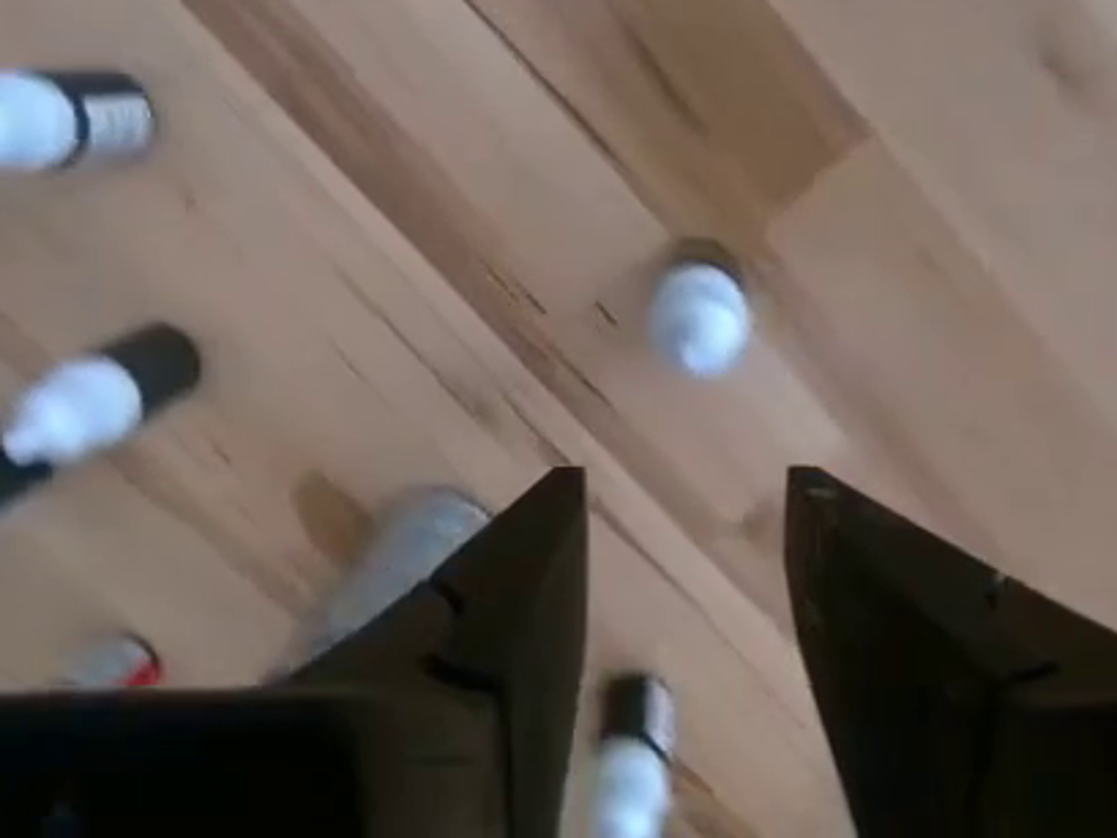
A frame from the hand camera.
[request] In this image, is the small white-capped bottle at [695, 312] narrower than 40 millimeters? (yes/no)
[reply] Yes
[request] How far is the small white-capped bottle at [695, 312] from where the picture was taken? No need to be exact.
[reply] Looks like 15 centimeters.
